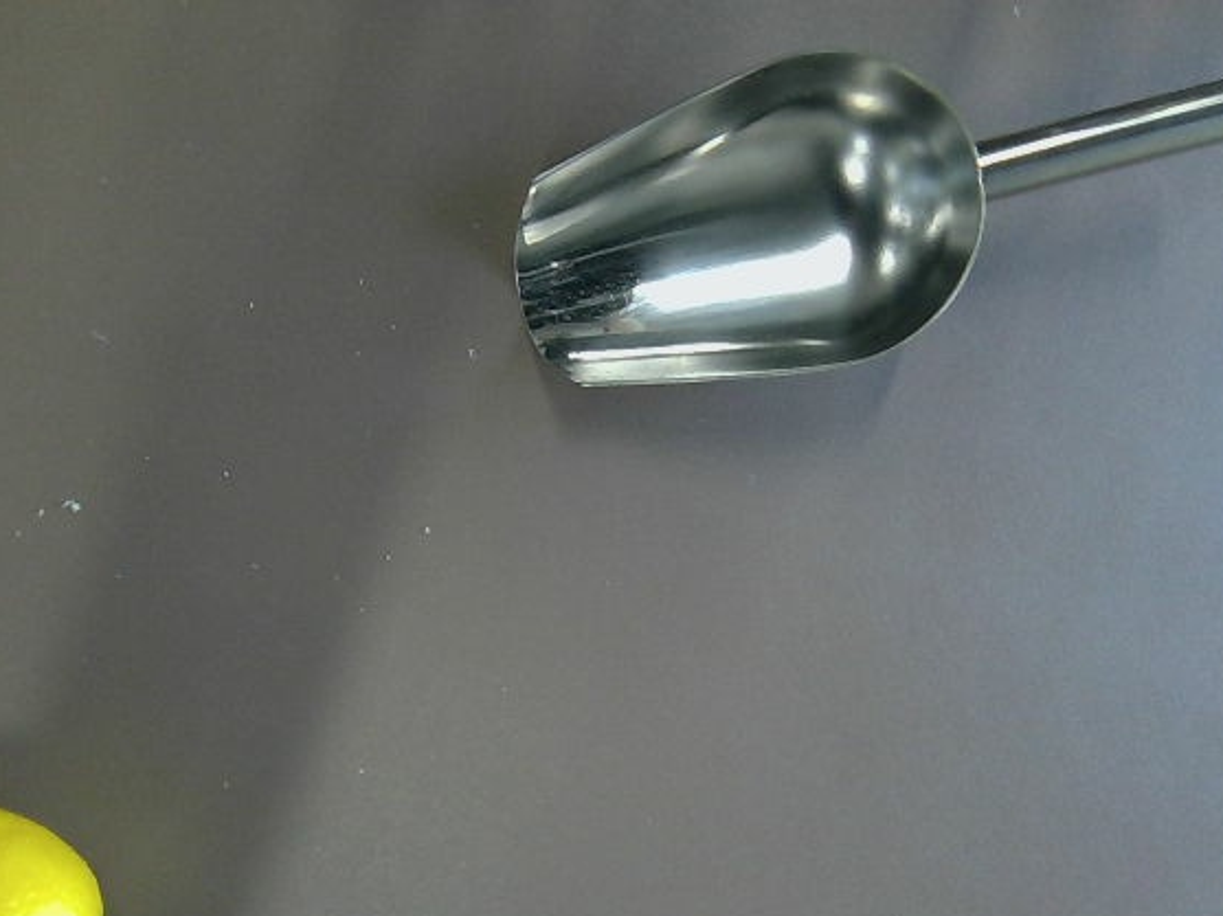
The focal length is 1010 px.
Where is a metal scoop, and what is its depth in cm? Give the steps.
Pixel: (787, 220)
Edges: (846, 56), (946, 304)
Size in pixels = sqrt((946 - 846)^2 + (304 - 56)^2) = 267 px
Real size: about 8.3 cm
Distance = focal length * real size / size in pixels = 1010 * 8.3 / 267 = 31.4 cm
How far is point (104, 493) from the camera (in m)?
0.344
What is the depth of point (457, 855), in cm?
35.7
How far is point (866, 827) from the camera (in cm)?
36.5
